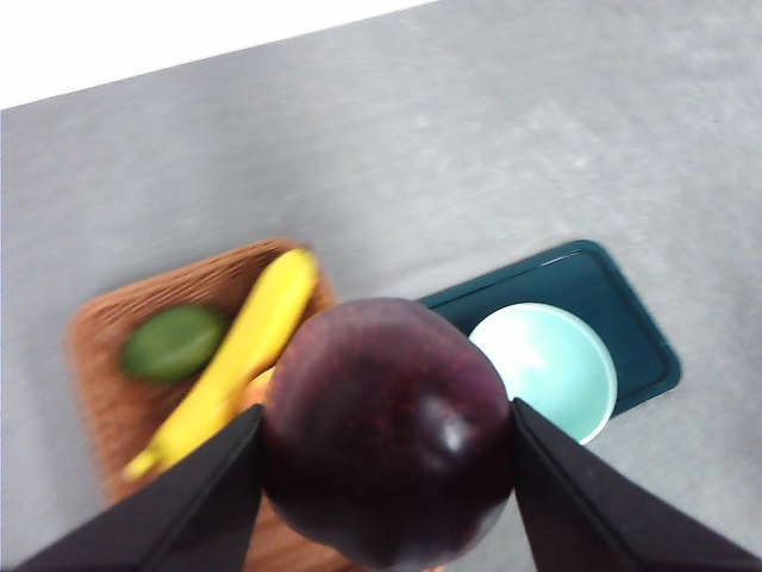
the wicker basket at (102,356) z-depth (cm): 41.5
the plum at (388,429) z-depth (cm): 9.4
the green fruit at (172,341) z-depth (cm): 41.3
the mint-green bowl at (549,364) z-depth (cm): 48.1
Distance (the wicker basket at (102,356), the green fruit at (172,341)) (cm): 5.5
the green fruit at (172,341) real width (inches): 2.2
